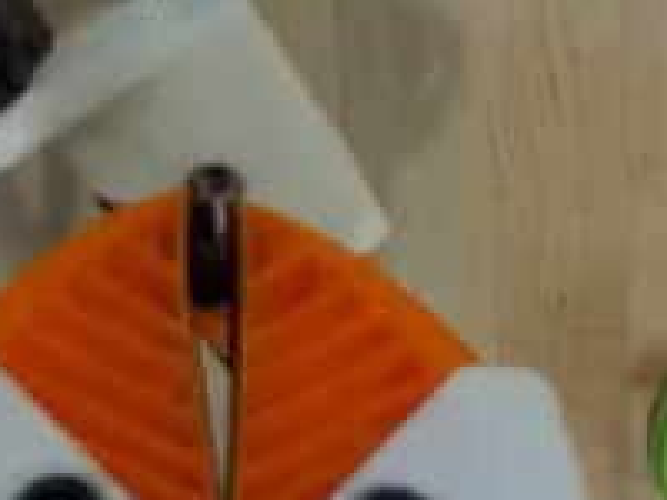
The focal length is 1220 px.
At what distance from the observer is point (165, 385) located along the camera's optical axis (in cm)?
16.6

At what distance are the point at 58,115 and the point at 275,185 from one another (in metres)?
0.041

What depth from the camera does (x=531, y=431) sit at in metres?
0.156

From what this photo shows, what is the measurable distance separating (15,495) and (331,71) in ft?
0.867

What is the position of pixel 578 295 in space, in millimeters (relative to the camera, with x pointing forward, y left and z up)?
(424, -82, -15)

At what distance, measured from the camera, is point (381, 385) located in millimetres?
168

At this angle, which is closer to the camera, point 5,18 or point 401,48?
point 5,18

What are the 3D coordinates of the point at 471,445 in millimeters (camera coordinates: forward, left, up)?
(153, -17, -24)

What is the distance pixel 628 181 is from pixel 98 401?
0.285 metres

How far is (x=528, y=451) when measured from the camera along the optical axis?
0.152 metres

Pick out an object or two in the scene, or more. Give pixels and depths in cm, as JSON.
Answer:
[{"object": "white holder", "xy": [201, 71], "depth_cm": 20.1}, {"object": "thin black screw", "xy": [211, 245], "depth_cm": 18.1}]

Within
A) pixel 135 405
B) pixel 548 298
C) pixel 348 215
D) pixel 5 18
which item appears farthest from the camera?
pixel 548 298

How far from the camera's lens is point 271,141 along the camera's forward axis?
0.689 ft

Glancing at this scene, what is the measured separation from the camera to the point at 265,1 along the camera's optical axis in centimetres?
37.6

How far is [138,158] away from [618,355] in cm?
26.8

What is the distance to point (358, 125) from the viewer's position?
1.292 ft

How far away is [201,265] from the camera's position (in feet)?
0.588

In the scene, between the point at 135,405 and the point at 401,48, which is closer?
the point at 135,405
